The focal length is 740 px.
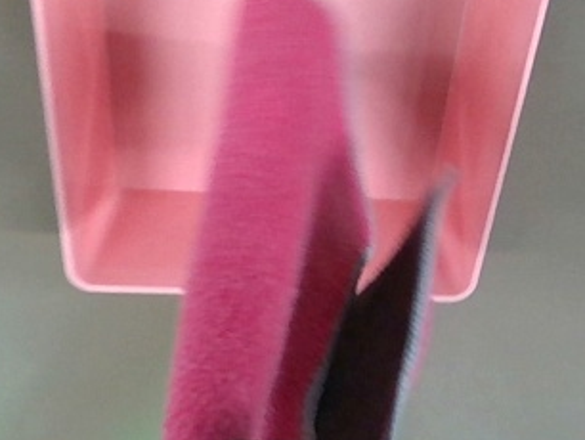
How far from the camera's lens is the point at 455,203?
470mm

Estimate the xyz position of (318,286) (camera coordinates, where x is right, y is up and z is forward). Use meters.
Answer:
(0.008, -0.019, 0.218)

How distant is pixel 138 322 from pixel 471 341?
26.6 cm

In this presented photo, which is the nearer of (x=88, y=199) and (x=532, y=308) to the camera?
(x=88, y=199)

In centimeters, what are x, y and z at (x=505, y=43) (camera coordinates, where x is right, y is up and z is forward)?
(11.6, 9.6, 39.6)

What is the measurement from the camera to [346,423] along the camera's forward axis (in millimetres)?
187

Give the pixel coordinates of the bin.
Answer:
(65, 44)

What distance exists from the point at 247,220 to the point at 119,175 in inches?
12.53

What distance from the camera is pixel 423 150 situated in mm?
500

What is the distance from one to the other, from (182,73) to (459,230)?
20.0 centimetres

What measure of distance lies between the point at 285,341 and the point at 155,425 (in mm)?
477

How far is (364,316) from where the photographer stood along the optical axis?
206 mm

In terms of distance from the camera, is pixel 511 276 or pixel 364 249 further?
pixel 511 276

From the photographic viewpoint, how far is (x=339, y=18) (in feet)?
1.477

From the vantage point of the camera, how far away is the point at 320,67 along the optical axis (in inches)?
10.46

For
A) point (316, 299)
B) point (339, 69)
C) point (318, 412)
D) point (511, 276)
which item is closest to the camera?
point (318, 412)

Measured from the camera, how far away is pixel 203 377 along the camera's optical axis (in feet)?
0.578

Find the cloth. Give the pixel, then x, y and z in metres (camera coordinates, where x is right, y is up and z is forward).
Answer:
(266, 238), at (-0.007, -0.005, 0.202)

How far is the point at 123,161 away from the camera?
500mm
